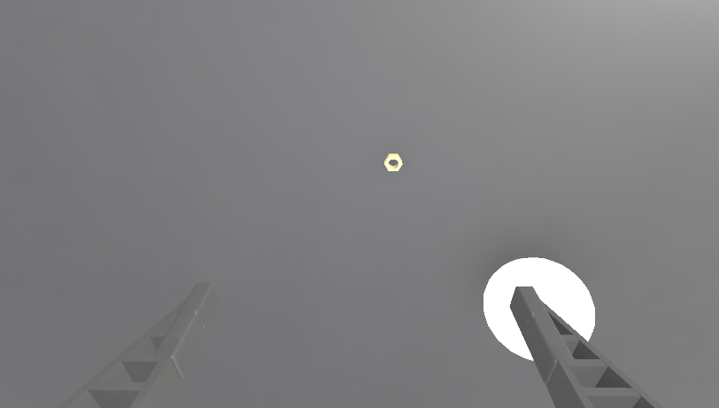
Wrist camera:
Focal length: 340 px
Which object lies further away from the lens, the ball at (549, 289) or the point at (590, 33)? The ball at (549, 289)
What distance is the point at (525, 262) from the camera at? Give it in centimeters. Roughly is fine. 22 cm
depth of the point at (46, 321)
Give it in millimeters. 319 mm
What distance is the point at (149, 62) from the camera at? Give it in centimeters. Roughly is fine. 20 cm
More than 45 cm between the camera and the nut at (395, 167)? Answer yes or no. No
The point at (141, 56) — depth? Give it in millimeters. 194 mm
